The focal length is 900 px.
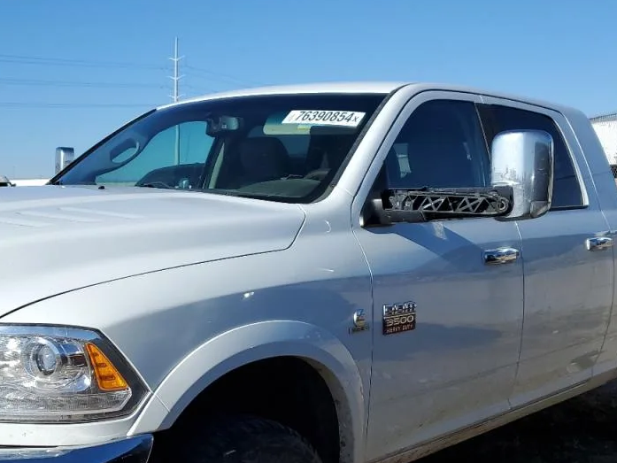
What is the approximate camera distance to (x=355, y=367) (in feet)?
9.41

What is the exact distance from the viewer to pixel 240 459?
2409 millimetres

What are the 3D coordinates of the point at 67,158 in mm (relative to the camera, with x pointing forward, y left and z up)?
(4736, 1284, 394)

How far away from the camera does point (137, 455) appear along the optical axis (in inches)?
84.7

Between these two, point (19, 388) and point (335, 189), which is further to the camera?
point (335, 189)

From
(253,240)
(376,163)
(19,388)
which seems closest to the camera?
(19,388)

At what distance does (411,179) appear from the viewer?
139 inches

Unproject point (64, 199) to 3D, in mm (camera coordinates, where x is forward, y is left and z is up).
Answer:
(3043, 840, 111)

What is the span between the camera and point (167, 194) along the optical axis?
3.29 metres

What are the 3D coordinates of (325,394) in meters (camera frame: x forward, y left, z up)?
(2.90, -0.05, -0.53)

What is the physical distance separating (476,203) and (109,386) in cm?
154

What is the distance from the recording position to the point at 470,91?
408cm

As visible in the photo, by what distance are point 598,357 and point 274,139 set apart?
80.6 inches

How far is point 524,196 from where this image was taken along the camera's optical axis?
10.8ft

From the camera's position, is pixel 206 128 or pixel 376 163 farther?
pixel 206 128

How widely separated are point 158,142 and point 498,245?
155cm

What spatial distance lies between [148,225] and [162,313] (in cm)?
38

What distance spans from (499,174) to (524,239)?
588 millimetres

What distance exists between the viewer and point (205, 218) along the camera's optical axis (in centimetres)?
274

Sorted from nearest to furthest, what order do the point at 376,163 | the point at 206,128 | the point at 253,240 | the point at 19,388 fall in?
the point at 19,388 → the point at 253,240 → the point at 376,163 → the point at 206,128

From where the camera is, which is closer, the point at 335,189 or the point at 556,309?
the point at 335,189

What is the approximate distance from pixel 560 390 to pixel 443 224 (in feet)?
4.25

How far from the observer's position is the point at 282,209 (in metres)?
2.94
